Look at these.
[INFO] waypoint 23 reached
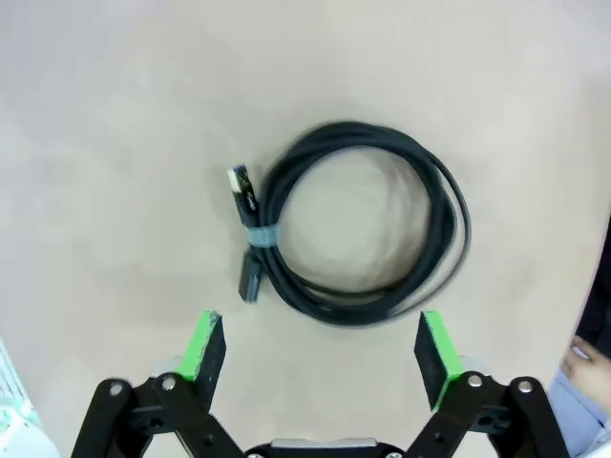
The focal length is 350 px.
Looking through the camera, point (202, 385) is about 10 cm away.
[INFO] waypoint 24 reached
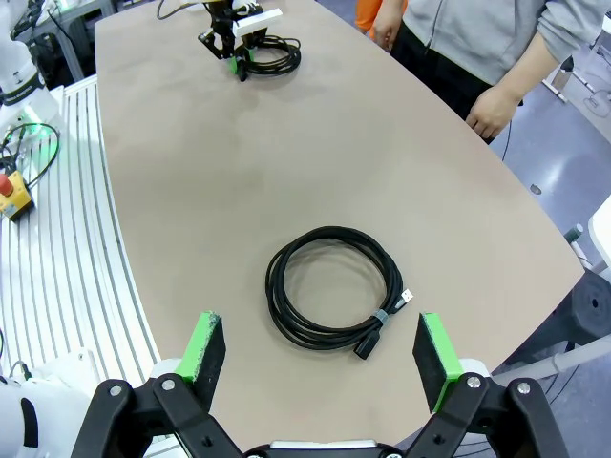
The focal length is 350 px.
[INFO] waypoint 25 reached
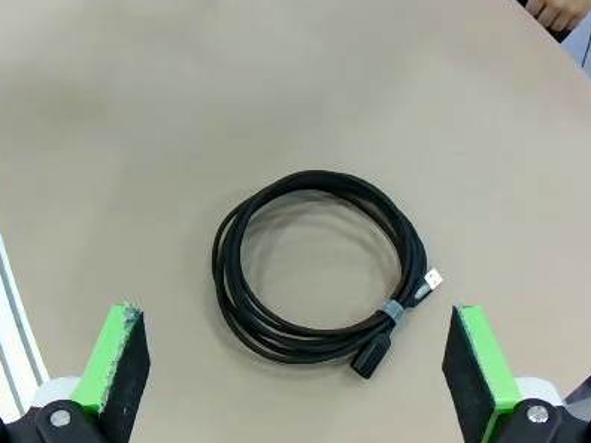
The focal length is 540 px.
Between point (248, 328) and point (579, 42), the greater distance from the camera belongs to point (579, 42).
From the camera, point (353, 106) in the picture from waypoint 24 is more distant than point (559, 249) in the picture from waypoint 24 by 12 cm.
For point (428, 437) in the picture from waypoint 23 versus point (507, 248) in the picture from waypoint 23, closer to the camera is point (428, 437) in the picture from waypoint 23.
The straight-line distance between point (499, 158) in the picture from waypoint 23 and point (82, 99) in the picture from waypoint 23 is 29 cm.
